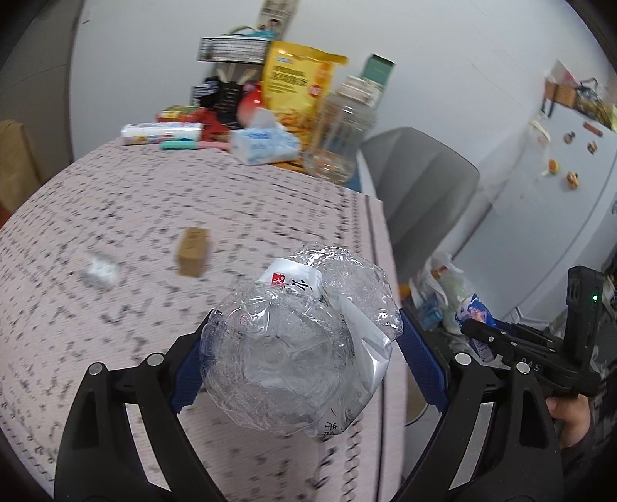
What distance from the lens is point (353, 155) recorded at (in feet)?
1.556

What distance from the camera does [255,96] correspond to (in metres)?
0.555

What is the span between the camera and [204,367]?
0.085 metres

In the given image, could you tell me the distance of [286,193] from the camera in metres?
0.407

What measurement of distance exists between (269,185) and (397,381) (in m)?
0.359

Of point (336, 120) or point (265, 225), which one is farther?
point (336, 120)

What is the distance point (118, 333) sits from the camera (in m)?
0.158

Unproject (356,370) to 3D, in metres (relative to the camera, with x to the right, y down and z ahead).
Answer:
(0.020, 0.050, 0.086)

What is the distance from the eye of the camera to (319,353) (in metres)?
0.087

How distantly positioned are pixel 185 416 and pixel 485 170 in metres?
1.196

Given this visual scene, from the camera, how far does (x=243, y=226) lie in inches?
12.34

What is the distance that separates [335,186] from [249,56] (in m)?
0.562

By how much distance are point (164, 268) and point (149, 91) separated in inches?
43.62

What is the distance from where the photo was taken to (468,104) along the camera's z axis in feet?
2.151

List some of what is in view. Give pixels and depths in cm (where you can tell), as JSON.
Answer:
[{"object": "white blurred scrap", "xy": [101, 270]}, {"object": "table", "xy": [116, 216], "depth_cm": 25.3}]

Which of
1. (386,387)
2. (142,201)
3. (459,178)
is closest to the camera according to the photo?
(386,387)

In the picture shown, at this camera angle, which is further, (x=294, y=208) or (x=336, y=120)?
(x=336, y=120)

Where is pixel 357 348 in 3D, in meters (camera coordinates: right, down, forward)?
(0.020, 0.040, 0.088)
